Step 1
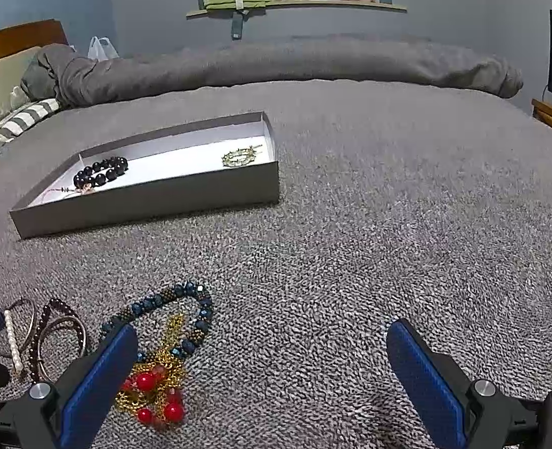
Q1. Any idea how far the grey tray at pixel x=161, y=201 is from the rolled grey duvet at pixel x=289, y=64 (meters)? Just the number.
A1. 0.661

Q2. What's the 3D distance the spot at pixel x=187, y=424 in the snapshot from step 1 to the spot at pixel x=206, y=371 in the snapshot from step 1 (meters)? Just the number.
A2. 0.029

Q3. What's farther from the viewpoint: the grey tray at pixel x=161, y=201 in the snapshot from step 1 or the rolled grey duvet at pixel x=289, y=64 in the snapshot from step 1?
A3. rolled grey duvet

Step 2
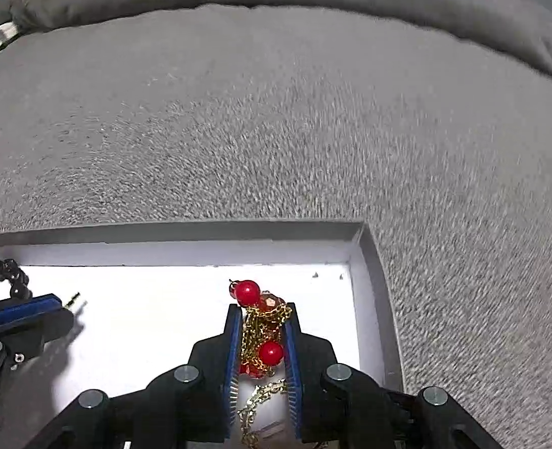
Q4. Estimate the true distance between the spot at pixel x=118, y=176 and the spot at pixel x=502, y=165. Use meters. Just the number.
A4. 0.305

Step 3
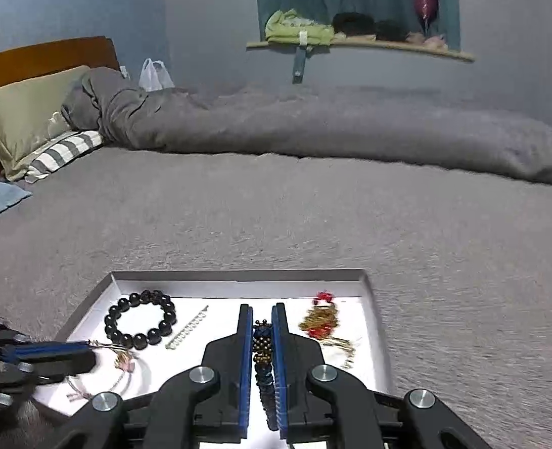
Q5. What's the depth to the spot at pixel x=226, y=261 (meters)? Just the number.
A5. 0.384

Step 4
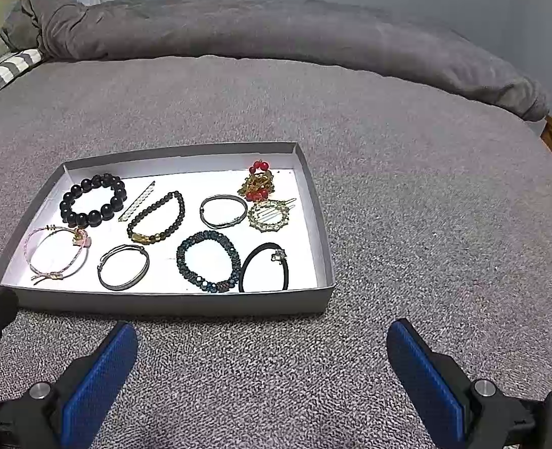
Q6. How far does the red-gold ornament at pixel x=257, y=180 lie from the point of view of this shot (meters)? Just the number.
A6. 0.320

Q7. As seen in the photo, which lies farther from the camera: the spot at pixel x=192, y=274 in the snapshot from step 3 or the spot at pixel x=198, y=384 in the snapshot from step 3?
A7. spot at pixel x=192, y=274 in the snapshot from step 3

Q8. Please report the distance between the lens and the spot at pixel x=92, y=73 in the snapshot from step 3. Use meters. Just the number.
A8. 0.992

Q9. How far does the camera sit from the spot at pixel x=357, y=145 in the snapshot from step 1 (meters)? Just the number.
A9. 0.368

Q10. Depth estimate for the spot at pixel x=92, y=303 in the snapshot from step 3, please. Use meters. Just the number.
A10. 0.290

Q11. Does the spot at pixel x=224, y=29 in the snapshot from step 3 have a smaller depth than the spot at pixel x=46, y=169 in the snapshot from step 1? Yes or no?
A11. No

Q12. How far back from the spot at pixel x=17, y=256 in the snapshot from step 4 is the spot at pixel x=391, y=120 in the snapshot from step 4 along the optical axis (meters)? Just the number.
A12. 0.249

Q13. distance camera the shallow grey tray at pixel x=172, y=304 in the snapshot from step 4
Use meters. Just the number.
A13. 0.200

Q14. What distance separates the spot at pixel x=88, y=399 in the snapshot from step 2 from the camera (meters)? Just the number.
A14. 0.058

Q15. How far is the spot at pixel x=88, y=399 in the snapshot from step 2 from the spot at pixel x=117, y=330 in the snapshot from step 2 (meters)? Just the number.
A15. 0.090

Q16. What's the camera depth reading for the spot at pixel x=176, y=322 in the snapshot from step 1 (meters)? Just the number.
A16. 0.159

